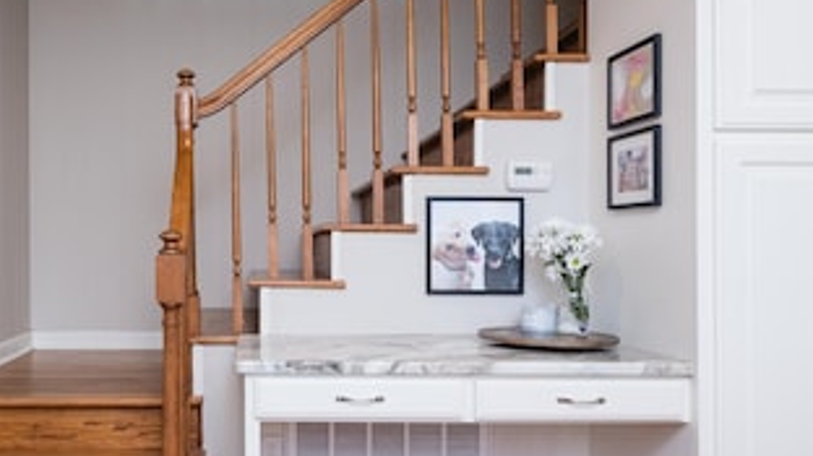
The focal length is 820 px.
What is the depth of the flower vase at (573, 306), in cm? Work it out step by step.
Edge pixels: (574, 272), (577, 334)
Actual size ≈ 19.5 cm
Size in pixels = √((577 − 574)² + (334 − 272)²) = 62 px
Depth = focal length × actual size / size in pixels = 820 × 19.5 / 62 = 257.9 cm
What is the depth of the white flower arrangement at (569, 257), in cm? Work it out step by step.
Edge pixels: (527, 244), (604, 244)
Actual size ≈ 24.0 cm
Size in pixels = 604 − 527 = 77 px
Depth = focal length × actual size / size in pixels = 820 × 24.0 / 77 = 255.6 cm
